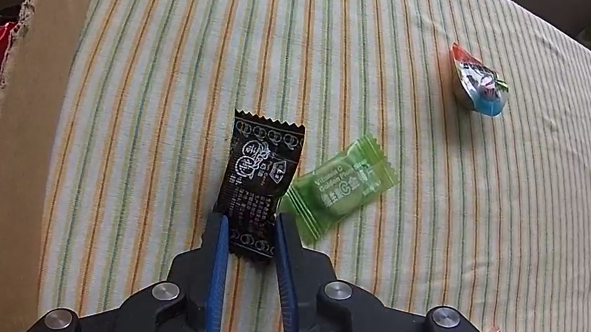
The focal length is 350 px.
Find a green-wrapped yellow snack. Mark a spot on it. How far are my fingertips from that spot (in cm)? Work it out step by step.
Where the fingertips would meet: pixel (250, 224), depth ≈ 13.1 cm
Green-wrapped yellow snack: pixel (320, 197), depth ≈ 13.1 cm
Forward = object depth − fingertip depth = 13.1 − 13.1 = 0.0 cm
Right of the fingertips ≈ 2.6 cm
Down from the fingertips ≈ -1.0 cm
Total distance = √(forward² + right² + down²) = √(0.0² + 2.6² + (-1.0)²) = 2.8 cm
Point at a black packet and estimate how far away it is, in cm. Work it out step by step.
Position in the image: (265, 148)
Opposite edges: (241, 254), (271, 119)
Size in pixels = √((271 − 241)² + (254 − 119)²) = 138 px
True size ≈ 4.9 cm
Distance = focal length × true size ÷ size in pixels = 350 × 4.9 ÷ 138 = 12.4 cm
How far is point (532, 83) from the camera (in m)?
0.184
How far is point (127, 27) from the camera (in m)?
0.149
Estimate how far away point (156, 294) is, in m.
0.076
